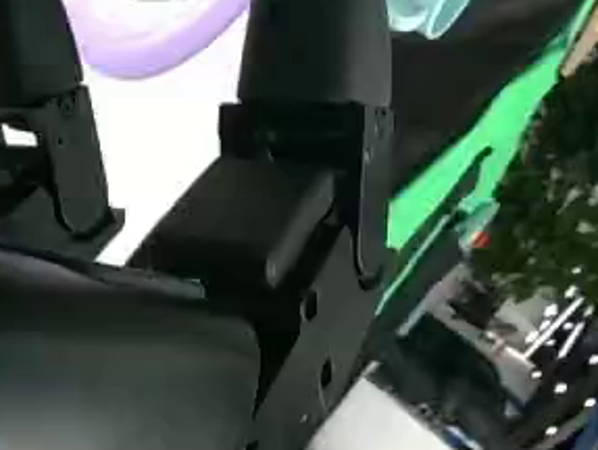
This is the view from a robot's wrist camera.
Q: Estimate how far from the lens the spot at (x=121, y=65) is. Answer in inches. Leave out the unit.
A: 15.4
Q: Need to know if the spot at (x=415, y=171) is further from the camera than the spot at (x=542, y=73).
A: No.
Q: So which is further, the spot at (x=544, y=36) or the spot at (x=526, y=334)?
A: spot at (x=526, y=334)
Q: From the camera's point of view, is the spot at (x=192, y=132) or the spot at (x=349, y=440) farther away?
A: spot at (x=349, y=440)
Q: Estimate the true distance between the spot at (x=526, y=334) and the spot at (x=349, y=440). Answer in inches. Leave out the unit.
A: 96.4
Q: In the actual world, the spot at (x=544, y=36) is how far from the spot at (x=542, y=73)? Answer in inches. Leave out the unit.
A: 4.5
